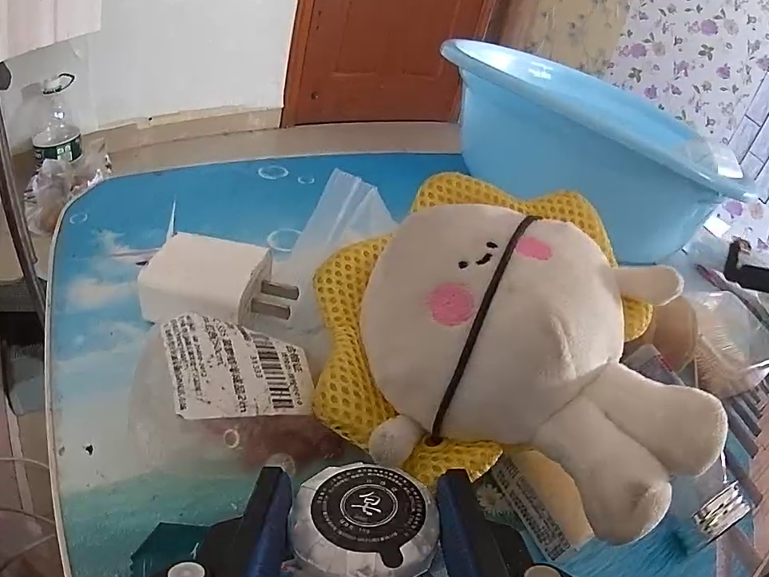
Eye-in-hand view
From the camera's view, can you rule out the white charger being to the right of the beige plush toy?
1) yes
2) no
=> 1
When the wrist drifts left in the image from above the white charger, is it going away from or toward the beige plush toy?
1) away from
2) toward
=> 1
